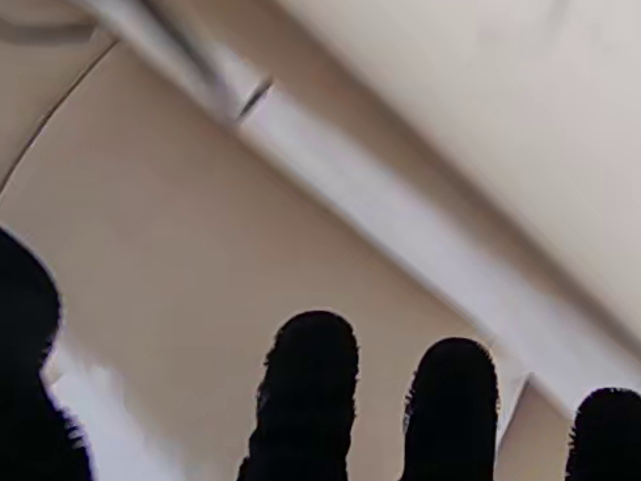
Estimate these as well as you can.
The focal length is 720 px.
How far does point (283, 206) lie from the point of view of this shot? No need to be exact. 55 centimeters
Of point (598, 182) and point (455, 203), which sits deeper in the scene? point (455, 203)
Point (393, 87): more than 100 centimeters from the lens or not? no
